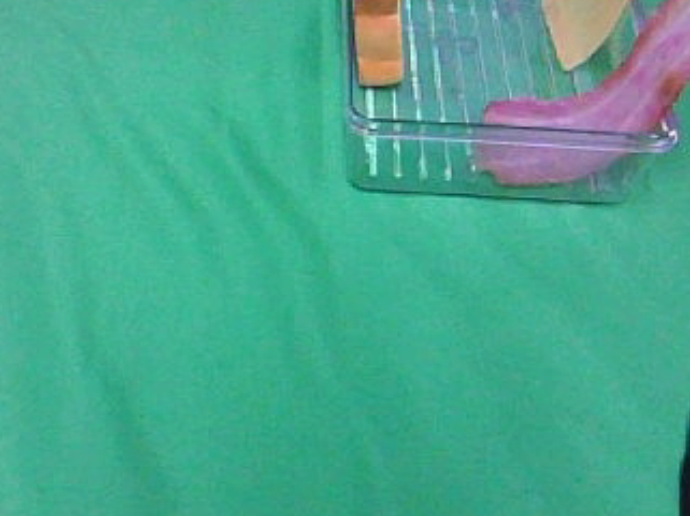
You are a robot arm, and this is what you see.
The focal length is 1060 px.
### If x were measured rightward from the left edge, which of the loose bacon and the image centre would have the higher x, the object or the centre?
The object.

### Which half of the photo would a careless crop have to discard to lose the loose bacon, right or left?
Right.

